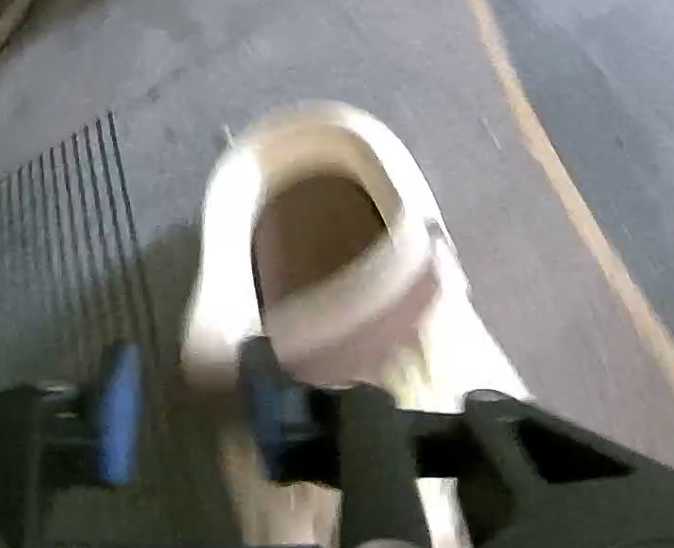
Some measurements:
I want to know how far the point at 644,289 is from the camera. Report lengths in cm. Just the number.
26.0
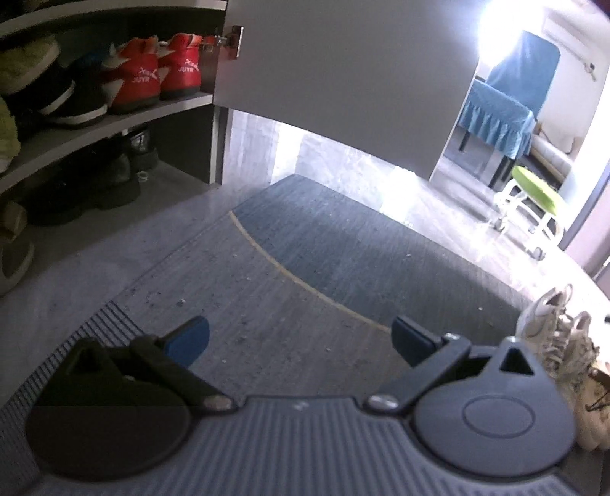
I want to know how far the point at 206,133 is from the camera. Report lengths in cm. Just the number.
50.1
